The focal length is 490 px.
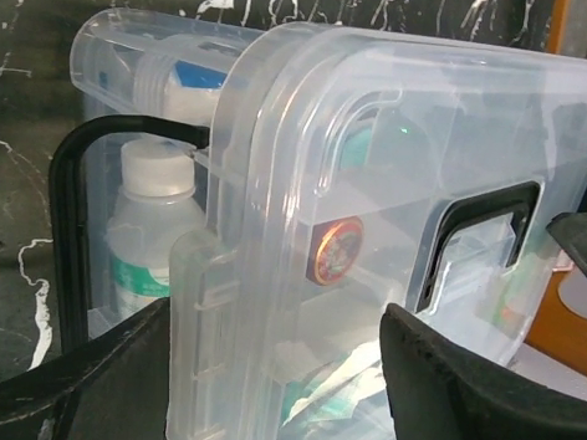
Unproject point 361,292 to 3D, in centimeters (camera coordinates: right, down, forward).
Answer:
(1.9, 2.1, 13.9)

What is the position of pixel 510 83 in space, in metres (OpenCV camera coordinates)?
(0.069, -0.043, 0.157)

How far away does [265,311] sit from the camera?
11.4cm

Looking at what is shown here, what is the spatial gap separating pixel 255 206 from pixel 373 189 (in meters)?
0.03

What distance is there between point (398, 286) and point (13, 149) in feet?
0.50

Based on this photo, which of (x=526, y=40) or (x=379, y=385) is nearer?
(x=379, y=385)

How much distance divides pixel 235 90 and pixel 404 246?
0.07 metres

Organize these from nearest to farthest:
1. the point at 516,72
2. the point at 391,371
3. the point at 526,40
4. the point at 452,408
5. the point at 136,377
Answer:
the point at 452,408 → the point at 136,377 → the point at 391,371 → the point at 516,72 → the point at 526,40

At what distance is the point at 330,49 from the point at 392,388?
0.270 ft

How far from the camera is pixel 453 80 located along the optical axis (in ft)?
0.44

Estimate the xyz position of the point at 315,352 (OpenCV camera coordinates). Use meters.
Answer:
(0.006, 0.037, 0.135)

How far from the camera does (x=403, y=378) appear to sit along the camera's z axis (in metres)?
0.11

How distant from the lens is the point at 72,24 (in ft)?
0.60

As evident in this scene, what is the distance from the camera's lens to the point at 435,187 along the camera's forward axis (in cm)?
14.7

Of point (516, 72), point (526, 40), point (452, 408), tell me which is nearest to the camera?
point (452, 408)

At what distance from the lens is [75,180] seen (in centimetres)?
13.2

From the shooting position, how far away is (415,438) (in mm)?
101

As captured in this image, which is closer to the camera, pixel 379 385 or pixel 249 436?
pixel 249 436

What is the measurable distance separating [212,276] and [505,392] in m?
0.07

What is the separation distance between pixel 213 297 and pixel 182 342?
20 millimetres

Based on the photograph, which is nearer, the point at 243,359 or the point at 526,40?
the point at 243,359

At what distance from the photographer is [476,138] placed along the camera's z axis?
0.503ft

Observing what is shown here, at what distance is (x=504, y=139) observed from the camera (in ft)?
0.55
